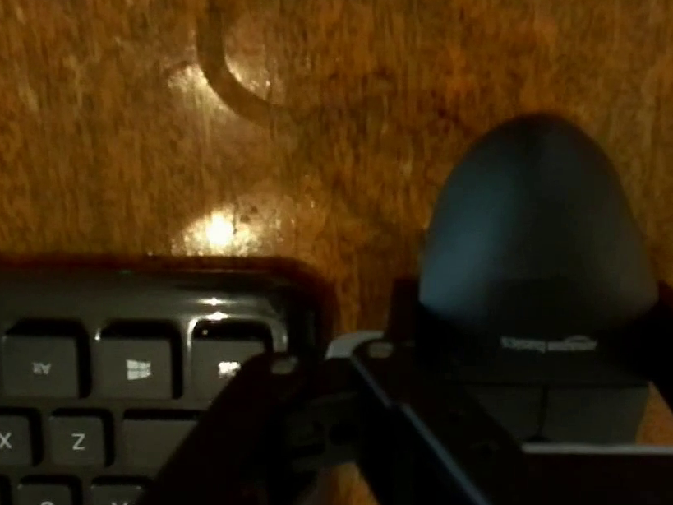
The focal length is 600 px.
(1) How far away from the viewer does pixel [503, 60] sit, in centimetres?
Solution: That's 14.9 centimetres.
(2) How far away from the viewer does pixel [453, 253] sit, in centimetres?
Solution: That's 14.1 centimetres.
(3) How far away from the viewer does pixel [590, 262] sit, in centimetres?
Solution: That's 13.2 centimetres.
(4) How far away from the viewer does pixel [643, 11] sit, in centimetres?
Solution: That's 14.2 centimetres.
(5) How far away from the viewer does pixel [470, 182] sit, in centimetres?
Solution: That's 14.2 centimetres.
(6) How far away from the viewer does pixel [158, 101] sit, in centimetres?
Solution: That's 16.1 centimetres.
